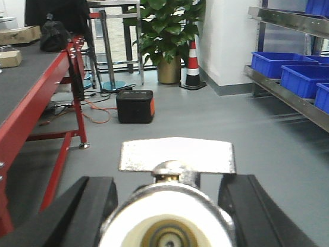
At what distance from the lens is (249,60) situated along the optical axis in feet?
9.68

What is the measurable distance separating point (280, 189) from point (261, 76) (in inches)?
46.87

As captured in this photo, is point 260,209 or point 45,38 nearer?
point 260,209

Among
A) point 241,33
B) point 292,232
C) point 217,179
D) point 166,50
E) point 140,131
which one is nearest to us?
point 292,232

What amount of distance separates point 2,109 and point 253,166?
4.985 ft

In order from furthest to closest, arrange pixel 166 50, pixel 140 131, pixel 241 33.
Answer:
pixel 166 50 → pixel 241 33 → pixel 140 131

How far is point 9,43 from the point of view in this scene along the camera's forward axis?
2064 millimetres

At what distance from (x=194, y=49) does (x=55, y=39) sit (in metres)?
1.73

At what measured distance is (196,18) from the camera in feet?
10.77

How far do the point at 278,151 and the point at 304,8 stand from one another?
58.34 inches

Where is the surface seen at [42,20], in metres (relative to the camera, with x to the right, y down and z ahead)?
(-0.967, -0.809, 2.292)

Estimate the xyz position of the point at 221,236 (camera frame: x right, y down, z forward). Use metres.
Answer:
(0.017, 0.034, 0.091)

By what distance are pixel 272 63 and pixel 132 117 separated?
127.4cm

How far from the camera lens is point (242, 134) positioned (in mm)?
2351

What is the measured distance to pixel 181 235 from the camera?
0.314 feet

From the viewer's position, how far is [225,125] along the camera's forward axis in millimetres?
2499

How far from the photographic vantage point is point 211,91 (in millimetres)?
3181

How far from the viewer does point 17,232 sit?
0.275ft

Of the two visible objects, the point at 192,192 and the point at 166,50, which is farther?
the point at 166,50

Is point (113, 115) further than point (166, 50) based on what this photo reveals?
No

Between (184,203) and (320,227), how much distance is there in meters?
1.65

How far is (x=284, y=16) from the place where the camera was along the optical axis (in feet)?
7.44

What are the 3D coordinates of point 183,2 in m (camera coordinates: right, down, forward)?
(0.212, -1.309, 3.138)
